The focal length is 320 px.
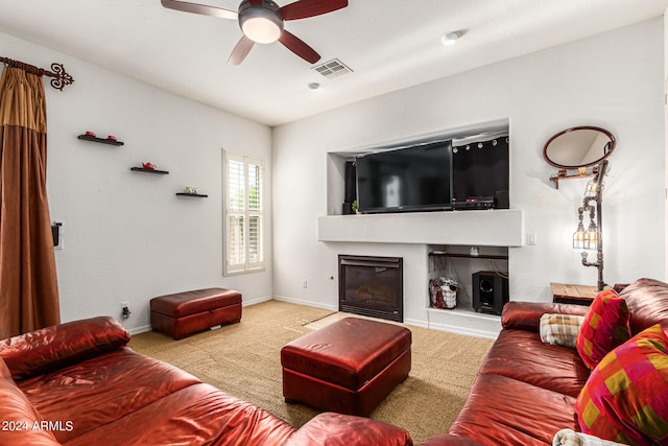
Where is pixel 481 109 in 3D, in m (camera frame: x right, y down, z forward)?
(1.63, -1.25, 3.51)

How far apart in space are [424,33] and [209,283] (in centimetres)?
396

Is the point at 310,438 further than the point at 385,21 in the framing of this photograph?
No

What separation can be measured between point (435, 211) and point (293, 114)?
260cm

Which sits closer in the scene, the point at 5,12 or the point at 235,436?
the point at 235,436

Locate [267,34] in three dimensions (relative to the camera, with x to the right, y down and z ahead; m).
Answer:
(-0.45, -1.27, 2.16)

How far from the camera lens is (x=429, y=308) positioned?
3.87 m

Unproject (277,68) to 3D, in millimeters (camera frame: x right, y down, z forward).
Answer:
(-619, -1680, 3469)

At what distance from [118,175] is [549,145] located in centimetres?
457

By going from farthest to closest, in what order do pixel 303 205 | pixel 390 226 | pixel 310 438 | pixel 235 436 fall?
pixel 303 205 > pixel 390 226 > pixel 235 436 > pixel 310 438

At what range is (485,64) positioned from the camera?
346cm

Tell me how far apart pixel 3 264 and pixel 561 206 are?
504cm

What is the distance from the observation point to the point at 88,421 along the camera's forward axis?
132 cm

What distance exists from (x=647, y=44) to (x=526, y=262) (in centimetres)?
213

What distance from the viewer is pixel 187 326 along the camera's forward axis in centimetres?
351

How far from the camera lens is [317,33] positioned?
2.86 m

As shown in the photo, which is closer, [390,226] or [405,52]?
[405,52]

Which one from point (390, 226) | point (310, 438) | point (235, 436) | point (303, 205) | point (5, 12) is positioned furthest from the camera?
point (303, 205)

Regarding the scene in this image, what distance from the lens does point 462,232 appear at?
11.7ft

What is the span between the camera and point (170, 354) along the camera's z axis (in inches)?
121

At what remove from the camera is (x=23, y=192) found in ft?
9.23

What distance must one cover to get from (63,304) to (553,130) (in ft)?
16.8

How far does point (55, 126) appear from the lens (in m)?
3.13
